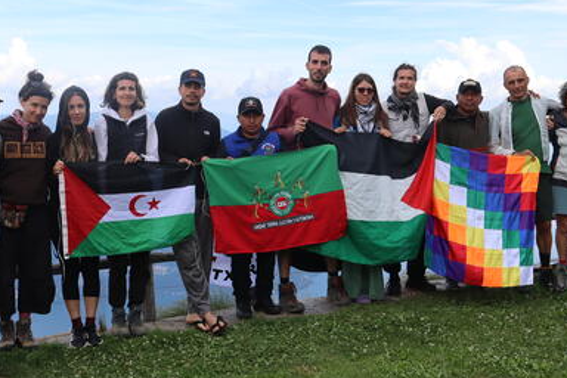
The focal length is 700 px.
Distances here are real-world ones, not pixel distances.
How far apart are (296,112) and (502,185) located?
2.42m

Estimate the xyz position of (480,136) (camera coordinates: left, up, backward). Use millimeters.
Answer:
(-2246, 597, -7933)

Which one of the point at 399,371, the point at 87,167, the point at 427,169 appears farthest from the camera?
the point at 427,169

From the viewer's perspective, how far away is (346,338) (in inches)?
253

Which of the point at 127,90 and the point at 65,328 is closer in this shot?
the point at 127,90

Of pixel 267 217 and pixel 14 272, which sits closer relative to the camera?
pixel 14 272

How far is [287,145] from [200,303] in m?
1.97

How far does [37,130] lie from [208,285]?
2.32 m

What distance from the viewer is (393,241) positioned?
25.4 feet

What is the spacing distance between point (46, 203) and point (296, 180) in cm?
256

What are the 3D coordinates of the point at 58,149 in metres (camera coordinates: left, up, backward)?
(2.02, 0.35, -6.36)

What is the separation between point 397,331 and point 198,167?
8.34ft

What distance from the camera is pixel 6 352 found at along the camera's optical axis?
20.8ft

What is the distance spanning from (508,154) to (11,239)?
5.20 meters

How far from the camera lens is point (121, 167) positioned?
6.76m

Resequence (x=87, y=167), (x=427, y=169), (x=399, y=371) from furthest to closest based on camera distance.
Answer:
(x=427, y=169) > (x=87, y=167) > (x=399, y=371)

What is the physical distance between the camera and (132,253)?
684cm

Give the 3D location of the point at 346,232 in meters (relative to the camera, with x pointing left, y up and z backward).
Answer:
(-0.70, -0.48, -7.77)

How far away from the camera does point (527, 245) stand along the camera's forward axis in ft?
25.1

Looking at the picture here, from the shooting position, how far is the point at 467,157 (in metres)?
7.77

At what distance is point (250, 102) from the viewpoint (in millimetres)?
7235

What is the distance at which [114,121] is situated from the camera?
264 inches
